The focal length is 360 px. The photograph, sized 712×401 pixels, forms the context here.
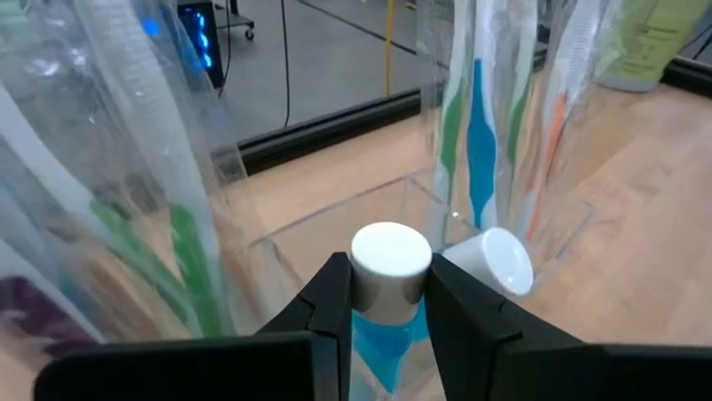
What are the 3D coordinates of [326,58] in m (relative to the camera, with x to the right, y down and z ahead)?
(-0.246, -1.105, 2.735)

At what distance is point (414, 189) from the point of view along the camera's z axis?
273mm

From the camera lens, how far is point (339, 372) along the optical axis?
0.07 m

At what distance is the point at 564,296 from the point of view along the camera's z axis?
21.1 cm

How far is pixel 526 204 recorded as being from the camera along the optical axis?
6.44 inches

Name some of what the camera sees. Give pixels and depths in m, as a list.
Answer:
- holder (333,223): 0.240 m
- white-capped blue tube (391,267): 0.091 m

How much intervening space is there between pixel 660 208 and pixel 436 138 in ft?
0.81

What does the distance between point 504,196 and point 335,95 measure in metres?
2.23

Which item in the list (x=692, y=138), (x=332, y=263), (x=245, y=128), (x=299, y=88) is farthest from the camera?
(x=299, y=88)

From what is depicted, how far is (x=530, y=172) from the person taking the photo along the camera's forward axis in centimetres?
16.2

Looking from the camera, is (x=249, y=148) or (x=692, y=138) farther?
(x=692, y=138)

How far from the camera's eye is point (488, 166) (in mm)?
150

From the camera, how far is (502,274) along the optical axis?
0.11 metres

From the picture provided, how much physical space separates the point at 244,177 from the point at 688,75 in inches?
23.82

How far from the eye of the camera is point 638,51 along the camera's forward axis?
440 millimetres

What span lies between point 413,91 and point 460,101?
0.764 ft

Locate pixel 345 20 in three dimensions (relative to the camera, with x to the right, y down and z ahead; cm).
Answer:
(-13.2, -179.4, 351.4)

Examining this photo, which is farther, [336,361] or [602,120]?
[602,120]
